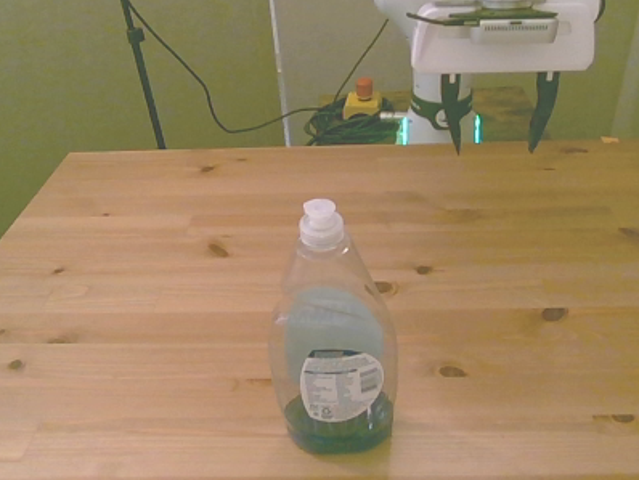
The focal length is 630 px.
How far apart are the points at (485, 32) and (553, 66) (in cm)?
8.3
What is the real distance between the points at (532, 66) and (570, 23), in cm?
5.8
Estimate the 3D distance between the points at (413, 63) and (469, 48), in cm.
6.2
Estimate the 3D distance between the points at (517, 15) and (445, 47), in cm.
8.1
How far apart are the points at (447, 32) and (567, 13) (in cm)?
12.6
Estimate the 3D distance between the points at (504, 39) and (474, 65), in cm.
4.1
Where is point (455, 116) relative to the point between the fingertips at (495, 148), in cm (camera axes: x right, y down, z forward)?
-5.2, -3.5, -2.5
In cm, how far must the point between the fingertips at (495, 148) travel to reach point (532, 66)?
10.7
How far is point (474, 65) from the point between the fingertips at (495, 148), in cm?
11.0
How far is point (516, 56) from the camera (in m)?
0.681
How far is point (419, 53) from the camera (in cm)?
68.2
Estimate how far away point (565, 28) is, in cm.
66.9
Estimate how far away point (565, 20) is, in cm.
66.5
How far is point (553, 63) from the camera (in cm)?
68.1
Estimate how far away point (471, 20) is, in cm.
66.6
